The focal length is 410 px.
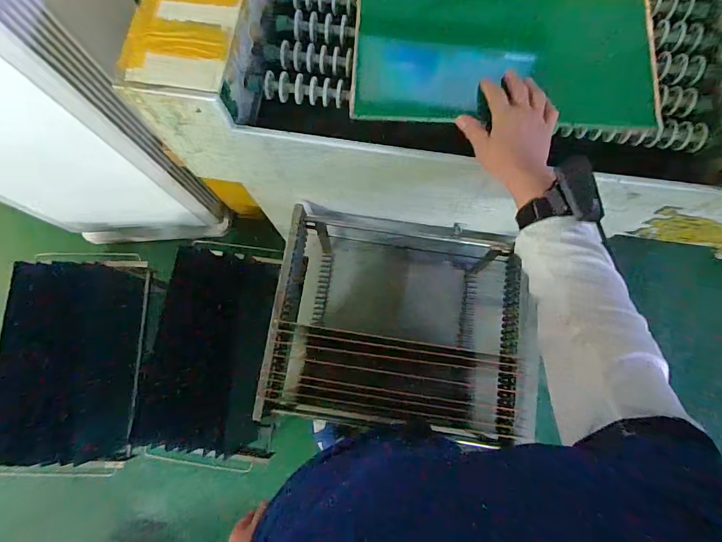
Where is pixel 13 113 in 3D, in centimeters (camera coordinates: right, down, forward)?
(-93.3, -42.4, 109.1)

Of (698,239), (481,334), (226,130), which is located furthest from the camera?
(481,334)

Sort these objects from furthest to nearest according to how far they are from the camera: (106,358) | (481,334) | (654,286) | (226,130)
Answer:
1. (106,358)
2. (481,334)
3. (654,286)
4. (226,130)

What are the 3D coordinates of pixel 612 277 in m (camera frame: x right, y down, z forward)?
(0.267, 0.007, 0.431)

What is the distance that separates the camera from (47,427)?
3.863 ft

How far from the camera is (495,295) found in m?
0.97

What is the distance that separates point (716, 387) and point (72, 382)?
1626 millimetres

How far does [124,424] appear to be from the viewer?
123.1 centimetres

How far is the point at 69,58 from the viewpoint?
755 millimetres

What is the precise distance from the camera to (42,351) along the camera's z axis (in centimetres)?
122.0

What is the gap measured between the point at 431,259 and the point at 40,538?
2.15 meters

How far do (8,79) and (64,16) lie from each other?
1.515ft

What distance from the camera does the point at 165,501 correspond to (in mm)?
1330

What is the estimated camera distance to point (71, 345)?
49.40 inches

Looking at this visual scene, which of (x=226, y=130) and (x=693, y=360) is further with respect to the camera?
(x=693, y=360)

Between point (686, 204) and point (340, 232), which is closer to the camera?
point (686, 204)

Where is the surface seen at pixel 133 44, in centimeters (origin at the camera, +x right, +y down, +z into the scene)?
(-29.6, -29.5, 53.0)

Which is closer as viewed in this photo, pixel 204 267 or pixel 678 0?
pixel 678 0

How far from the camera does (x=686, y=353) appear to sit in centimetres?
85.0

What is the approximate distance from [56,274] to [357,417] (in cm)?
105.0

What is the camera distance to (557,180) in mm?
453

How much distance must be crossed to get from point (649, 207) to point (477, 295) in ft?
1.42

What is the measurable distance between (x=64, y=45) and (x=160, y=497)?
129.9 centimetres
